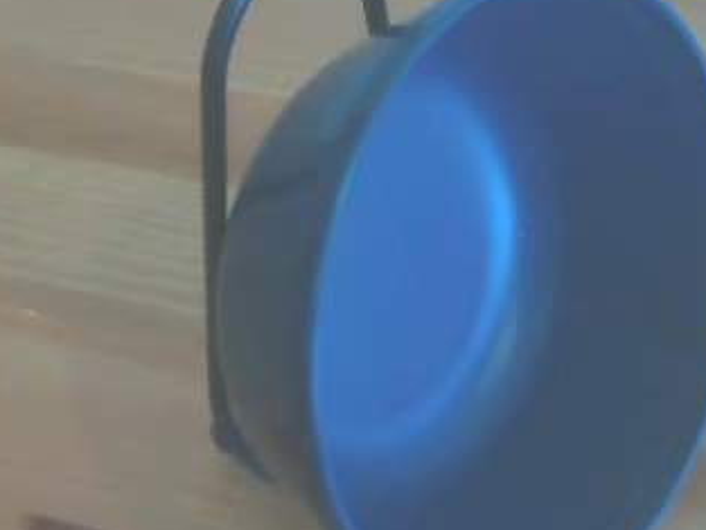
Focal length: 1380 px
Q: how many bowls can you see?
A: there's just one bowl.
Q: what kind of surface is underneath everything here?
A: a wood-grain surface
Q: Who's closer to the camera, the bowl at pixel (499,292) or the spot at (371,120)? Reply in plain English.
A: That would be the spot at (371,120).
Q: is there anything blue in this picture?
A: yes, there's something blue in view.
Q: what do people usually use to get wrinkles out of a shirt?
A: an iron
